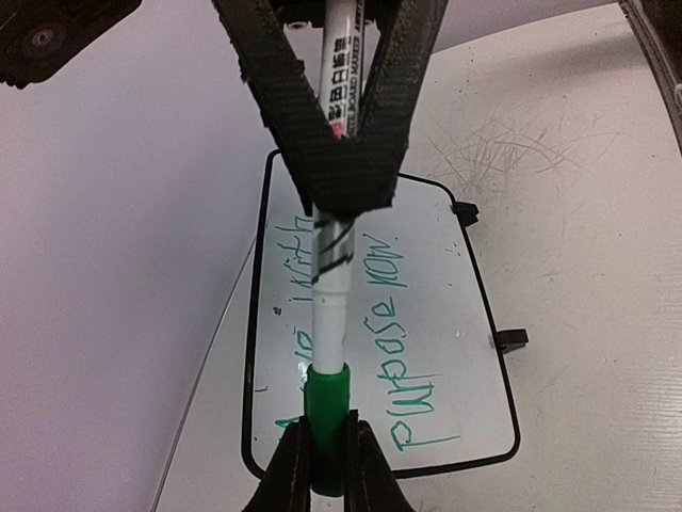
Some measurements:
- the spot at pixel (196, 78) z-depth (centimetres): 67.2
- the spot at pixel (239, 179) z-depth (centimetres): 74.2
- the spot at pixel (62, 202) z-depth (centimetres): 49.7
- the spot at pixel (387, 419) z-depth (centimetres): 22.0
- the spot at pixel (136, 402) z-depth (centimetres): 56.8
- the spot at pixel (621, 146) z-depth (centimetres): 29.6
